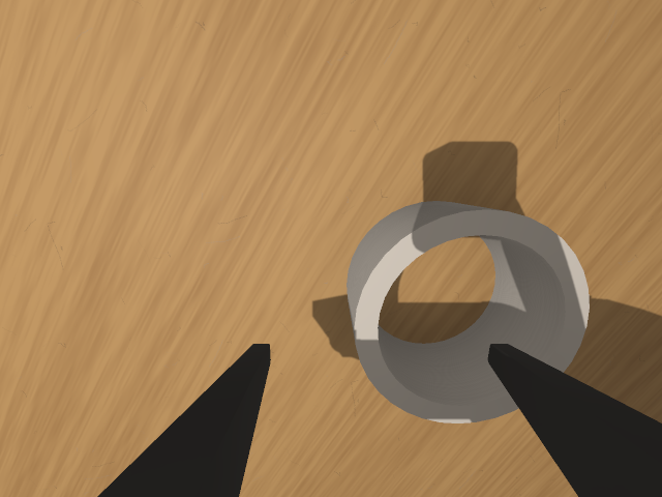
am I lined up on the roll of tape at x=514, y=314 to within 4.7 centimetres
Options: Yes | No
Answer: No
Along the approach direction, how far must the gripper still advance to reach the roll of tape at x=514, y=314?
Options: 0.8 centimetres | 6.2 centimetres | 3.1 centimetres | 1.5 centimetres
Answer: 3.1 centimetres
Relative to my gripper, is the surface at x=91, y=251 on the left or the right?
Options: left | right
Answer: left
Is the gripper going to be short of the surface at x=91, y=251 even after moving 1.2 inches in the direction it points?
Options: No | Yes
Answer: Yes
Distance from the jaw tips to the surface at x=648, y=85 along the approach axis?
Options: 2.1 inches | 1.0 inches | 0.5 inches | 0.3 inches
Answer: 2.1 inches
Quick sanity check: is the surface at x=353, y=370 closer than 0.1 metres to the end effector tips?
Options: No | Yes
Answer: Yes
